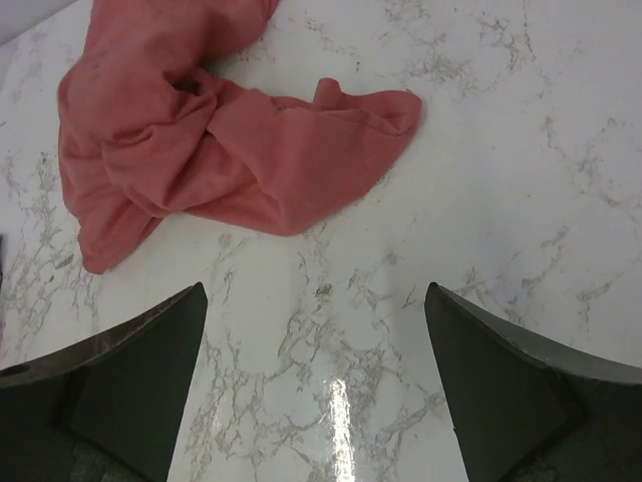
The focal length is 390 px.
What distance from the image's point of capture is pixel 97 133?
0.312 m

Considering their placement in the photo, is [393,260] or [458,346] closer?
[458,346]

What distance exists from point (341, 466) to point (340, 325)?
8.0 cm

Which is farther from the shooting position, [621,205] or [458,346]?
[621,205]

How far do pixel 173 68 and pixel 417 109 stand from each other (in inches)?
7.78

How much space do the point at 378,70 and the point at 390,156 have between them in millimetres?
81

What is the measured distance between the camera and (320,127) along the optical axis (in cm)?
24.8

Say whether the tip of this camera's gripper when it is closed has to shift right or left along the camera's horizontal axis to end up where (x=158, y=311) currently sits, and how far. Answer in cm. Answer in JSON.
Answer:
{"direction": "left", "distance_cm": 4.6}

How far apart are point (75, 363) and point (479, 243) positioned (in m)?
0.208

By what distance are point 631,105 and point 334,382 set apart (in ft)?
0.762

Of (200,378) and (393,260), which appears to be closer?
(393,260)

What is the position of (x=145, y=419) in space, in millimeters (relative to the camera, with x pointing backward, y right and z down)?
(-99, -44, 45)

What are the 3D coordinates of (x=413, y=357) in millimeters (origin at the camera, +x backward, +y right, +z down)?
(-225, 54, 67)

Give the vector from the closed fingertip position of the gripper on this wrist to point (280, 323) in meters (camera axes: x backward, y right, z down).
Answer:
(-0.117, -0.024, 0.035)

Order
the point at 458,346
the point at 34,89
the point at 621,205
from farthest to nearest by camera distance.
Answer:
the point at 34,89 > the point at 621,205 > the point at 458,346

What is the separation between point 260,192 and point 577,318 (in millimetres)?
210

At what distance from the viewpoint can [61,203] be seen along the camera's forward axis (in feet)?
1.366

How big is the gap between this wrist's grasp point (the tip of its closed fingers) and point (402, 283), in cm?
10.6

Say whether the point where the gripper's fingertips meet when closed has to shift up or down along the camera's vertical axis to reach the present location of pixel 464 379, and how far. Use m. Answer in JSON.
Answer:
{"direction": "down", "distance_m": 0.018}

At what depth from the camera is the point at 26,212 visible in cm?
44.0

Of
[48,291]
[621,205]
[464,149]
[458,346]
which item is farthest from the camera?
[48,291]

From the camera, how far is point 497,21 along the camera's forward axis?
10.56 inches

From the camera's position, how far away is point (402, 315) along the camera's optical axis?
0.769ft

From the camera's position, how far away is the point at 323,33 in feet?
1.090

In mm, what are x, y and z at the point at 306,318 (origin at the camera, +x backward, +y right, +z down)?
(-259, -8, 51)

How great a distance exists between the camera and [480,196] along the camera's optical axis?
237 millimetres

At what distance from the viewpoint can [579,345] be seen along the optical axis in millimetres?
194
